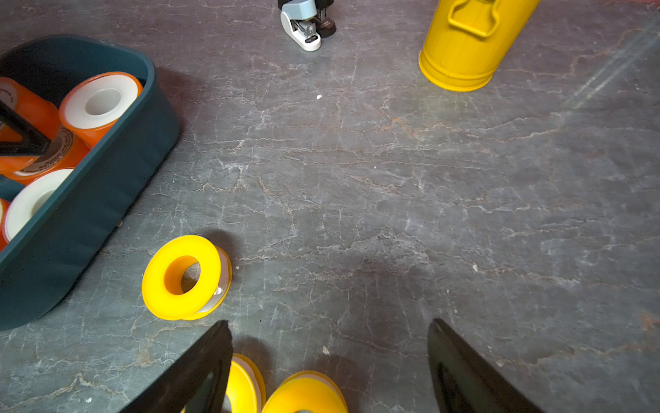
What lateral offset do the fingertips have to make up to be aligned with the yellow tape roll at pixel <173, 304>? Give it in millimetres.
left by 111

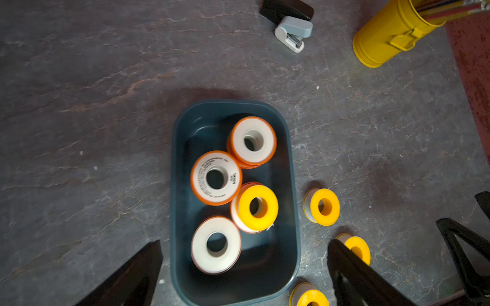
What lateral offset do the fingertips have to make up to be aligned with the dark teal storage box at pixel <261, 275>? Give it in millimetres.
right by 26

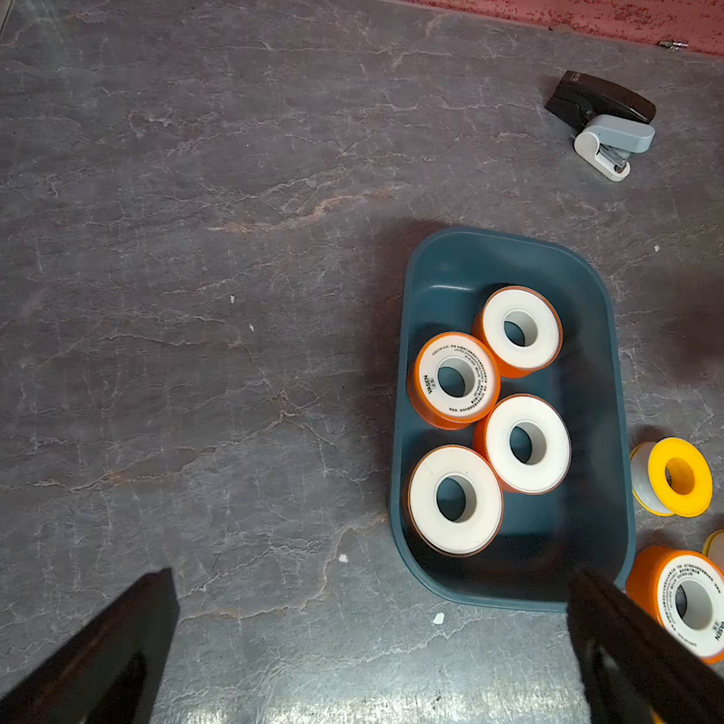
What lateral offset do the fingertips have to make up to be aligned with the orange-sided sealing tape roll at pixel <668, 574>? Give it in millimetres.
right by 225

